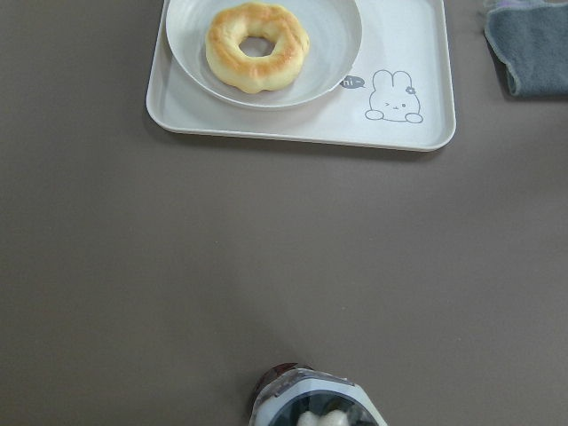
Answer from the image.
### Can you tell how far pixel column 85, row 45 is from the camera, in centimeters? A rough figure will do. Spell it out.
forty-three centimetres

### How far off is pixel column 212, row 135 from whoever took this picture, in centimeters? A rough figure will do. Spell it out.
forty centimetres

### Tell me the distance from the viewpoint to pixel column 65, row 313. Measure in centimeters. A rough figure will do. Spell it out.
thirty-four centimetres

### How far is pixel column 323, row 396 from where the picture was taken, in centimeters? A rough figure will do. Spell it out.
eighteen centimetres

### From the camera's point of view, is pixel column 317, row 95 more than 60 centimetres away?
nope

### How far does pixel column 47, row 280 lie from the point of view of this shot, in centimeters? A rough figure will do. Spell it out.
thirty-five centimetres

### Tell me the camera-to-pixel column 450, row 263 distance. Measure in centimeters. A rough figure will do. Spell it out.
thirty-eight centimetres

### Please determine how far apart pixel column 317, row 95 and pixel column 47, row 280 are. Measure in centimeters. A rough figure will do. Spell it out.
twenty-nine centimetres

